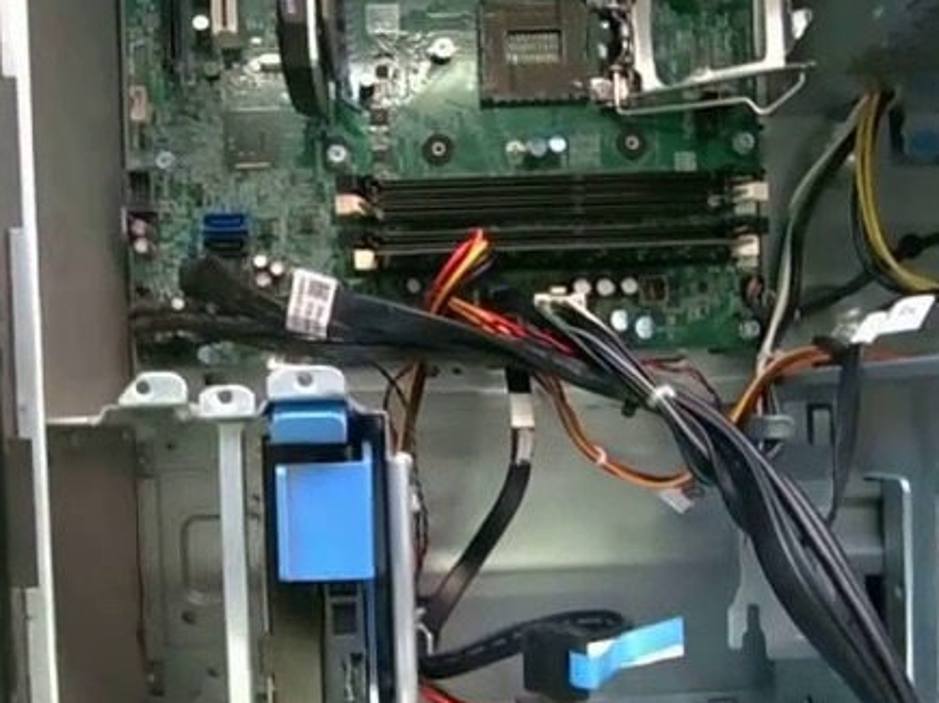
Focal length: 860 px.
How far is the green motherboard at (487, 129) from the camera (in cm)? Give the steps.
Physical size ~ 24.3 cm
Opposite edges: (126, 129), (758, 129)
Size in the image = 758 - 126 = 632 px
Distance from the camera = focal length * physical size / size in the image = 860 * 24.3 / 632 = 33.1 cm
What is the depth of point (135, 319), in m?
0.31
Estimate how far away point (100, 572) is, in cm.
28.8
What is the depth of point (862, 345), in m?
0.26
